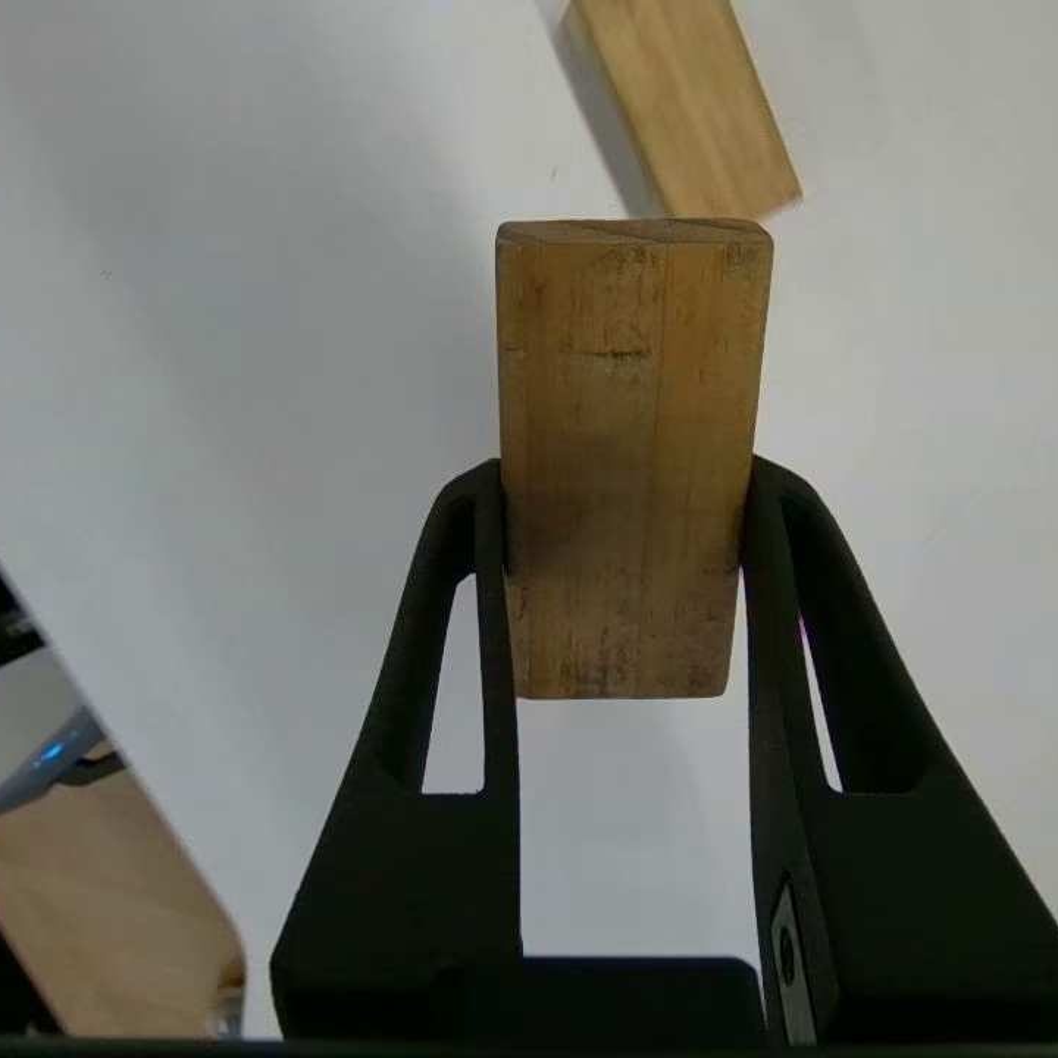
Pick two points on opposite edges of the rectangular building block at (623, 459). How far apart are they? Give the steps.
Real size ~ 3.0 cm
Edges: (501, 459), (751, 459)
Size in pixels = 751 - 501 = 250 px
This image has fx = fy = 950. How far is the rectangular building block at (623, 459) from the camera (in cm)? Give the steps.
Depth = focal length * real size / size in pixels = 950 * 3.0 / 250 = 11.4 cm
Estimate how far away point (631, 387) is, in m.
0.111
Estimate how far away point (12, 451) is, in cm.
25.4
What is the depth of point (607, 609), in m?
0.125
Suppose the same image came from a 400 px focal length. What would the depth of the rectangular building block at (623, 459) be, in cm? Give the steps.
Depth = focal length * real size / size in pixels = 400 * 3.0 / 250 = 4.8 cm
